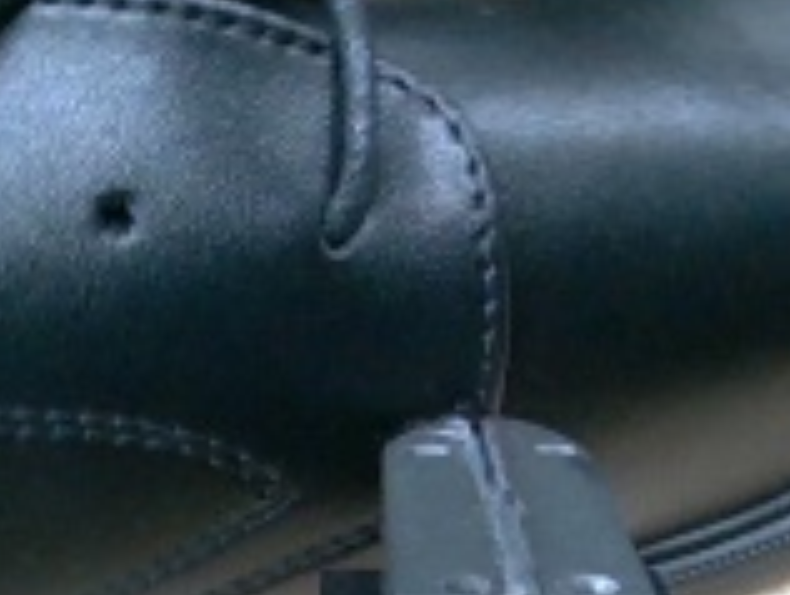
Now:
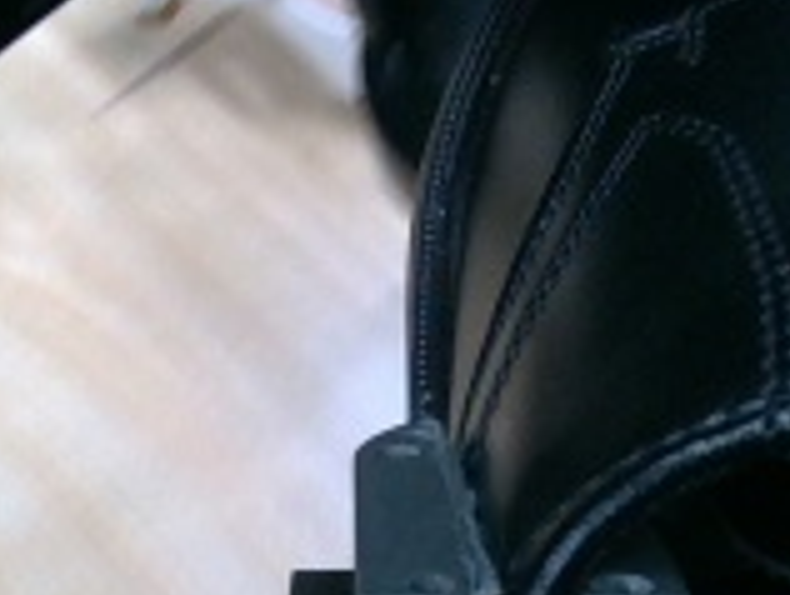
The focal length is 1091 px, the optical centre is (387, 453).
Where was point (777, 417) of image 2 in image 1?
moved
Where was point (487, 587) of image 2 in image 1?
on the gripper
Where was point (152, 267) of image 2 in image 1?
out of view
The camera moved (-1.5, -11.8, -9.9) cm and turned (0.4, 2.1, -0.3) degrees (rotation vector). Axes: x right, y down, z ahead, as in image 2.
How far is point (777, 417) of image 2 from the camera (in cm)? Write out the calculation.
Same point in image 1: it moved, so can't triangulate
Estimated depth ≈ 7.9 cm
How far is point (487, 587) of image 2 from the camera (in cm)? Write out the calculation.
Same point in image 1: it moves with the camera, so can't triangulate
Estimated depth ≈ 8.6 cm
